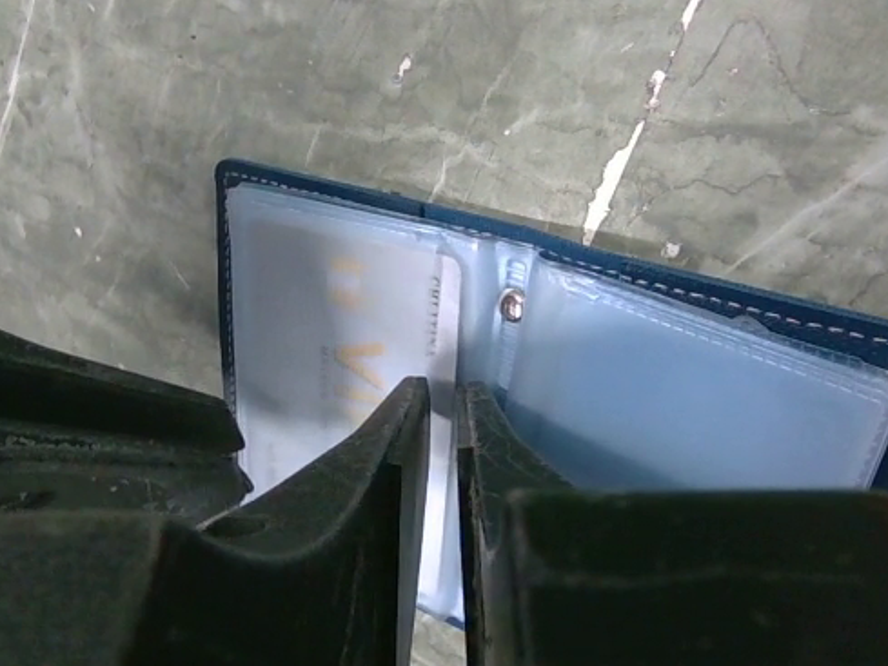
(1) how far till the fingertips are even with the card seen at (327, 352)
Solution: 1.4 centimetres.
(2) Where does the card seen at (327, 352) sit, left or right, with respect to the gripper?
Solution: Left.
